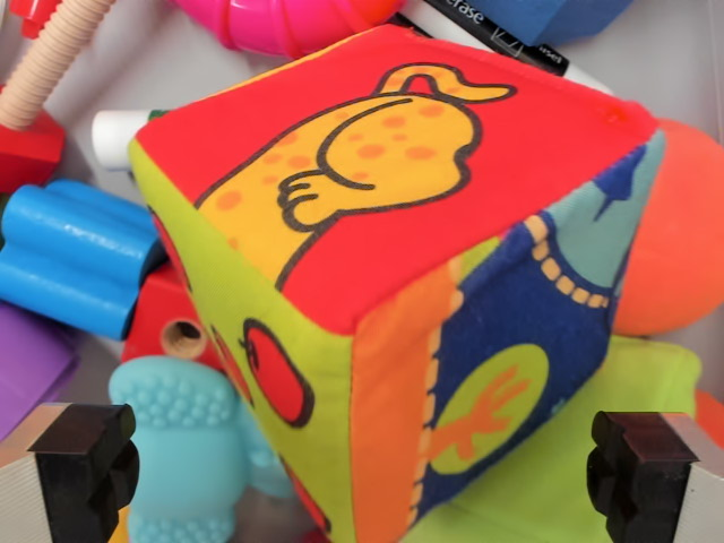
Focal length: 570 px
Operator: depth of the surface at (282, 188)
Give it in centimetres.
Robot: Its depth is about 9.9 centimetres.
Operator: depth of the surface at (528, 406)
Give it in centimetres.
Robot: Its depth is about 12.7 centimetres.
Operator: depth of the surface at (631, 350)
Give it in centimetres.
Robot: Its depth is about 15.6 centimetres.
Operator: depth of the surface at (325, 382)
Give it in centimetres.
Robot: Its depth is about 8.5 centimetres.
